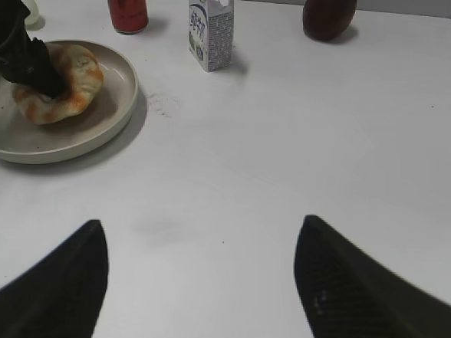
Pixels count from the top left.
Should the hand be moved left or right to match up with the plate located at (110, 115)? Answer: Left.
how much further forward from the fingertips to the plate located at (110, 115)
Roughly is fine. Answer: 34cm.
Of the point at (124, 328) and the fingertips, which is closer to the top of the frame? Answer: The fingertips.
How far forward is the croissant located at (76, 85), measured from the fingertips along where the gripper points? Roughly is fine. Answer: 34cm.
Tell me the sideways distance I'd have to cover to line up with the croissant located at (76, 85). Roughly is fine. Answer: Left by 14cm.
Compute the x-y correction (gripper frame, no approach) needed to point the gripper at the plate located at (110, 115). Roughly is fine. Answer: Left by 11cm, down by 5cm.
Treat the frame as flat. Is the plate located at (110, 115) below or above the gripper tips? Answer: Above.
